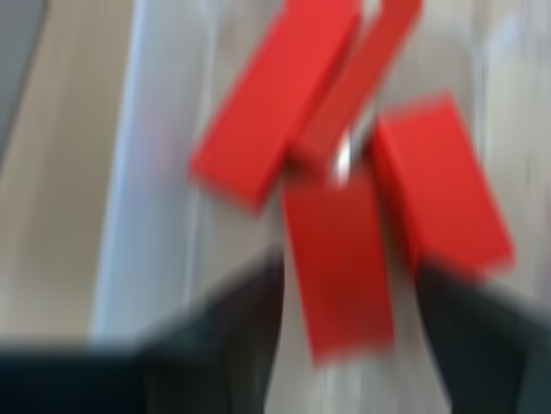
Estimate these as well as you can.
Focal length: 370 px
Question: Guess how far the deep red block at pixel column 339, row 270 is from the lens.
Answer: 11.9 cm

